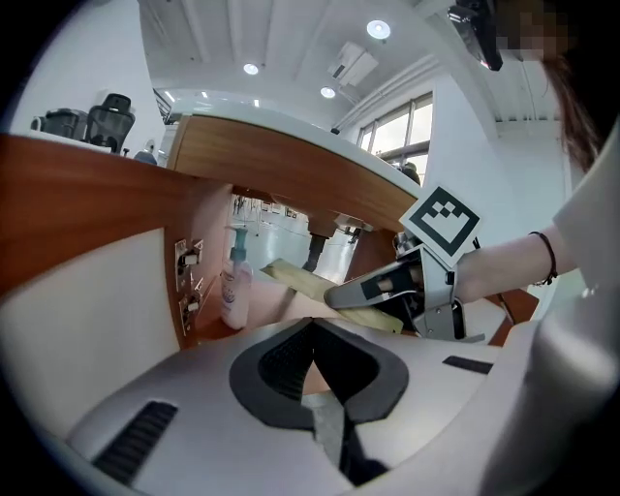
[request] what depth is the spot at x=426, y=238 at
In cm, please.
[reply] 11.1 centimeters.
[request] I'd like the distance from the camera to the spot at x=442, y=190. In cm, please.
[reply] 11.1 centimeters.
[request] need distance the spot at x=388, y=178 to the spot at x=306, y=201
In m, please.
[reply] 0.134 meters.
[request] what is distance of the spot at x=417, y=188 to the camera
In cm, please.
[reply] 21.4 centimeters.
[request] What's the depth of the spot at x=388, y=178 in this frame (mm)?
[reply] 194 millimeters.
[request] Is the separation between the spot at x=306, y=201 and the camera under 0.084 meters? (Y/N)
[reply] N.
